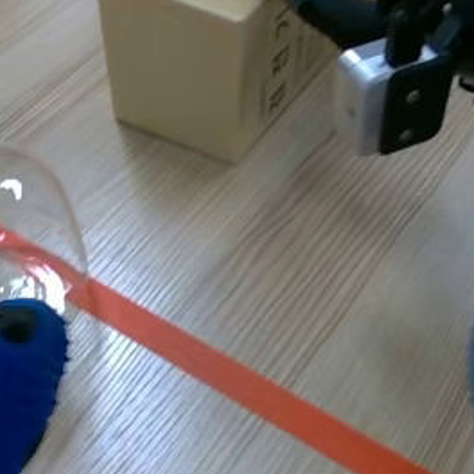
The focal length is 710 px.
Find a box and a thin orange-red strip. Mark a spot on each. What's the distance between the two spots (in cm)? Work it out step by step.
Box: pixel (210, 52), depth ≈ 39.3 cm
Thin orange-red strip: pixel (309, 424), depth ≈ 34.1 cm
Difference across the image ≈ 20.4 cm
Depth difference = 39.3 − 34.1 = 5.2 cm
Total distance = √(difference across the image² + depth difference²) = √(20.4² + 5.2²) = 21.1 cm
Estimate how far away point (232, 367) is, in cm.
36.1
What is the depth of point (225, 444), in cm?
33.6
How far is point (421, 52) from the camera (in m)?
0.264
